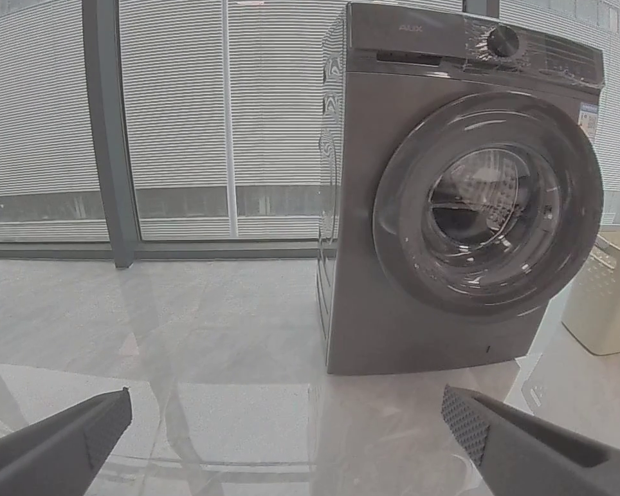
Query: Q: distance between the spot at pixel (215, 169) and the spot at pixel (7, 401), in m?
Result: About 1.097 meters apart.
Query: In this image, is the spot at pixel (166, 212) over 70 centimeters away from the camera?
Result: yes
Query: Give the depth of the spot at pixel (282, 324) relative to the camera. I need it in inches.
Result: 40.9 inches, roughly.
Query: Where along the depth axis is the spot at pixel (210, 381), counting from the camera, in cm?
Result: It's about 80.5 centimeters away.
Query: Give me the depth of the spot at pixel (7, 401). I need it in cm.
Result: 62.9 centimeters from the camera.
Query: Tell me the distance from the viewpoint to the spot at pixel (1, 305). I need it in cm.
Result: It's roughly 97.7 centimeters from the lens.
